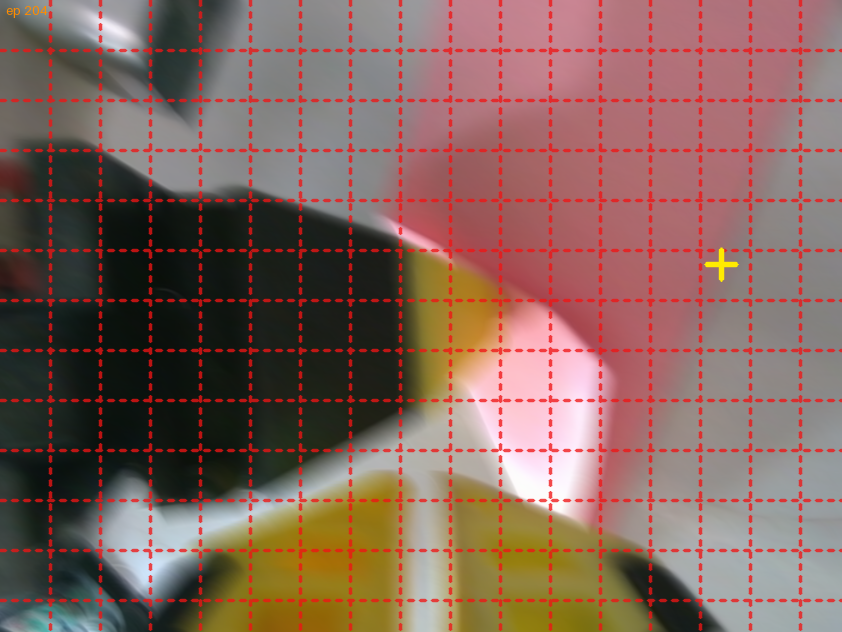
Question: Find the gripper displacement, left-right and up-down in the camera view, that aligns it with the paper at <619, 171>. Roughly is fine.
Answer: 2 inches to the right and 2 inches up should do it.

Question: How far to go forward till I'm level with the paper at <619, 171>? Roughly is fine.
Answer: Approximately 3 inches.

